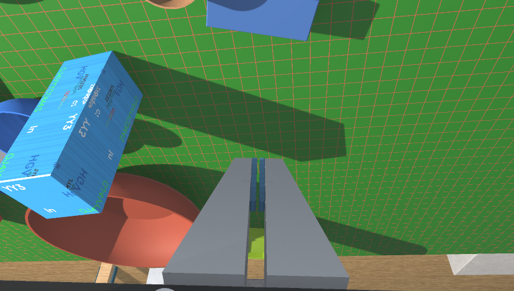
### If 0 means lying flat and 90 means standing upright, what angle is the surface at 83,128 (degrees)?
90

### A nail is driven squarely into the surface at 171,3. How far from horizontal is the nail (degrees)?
2

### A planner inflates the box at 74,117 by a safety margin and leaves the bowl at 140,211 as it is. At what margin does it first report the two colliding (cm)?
7.1

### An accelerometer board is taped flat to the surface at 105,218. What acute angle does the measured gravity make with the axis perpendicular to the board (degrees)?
30

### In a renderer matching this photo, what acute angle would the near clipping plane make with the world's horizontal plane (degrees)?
51

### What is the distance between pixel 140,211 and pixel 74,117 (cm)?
30.0

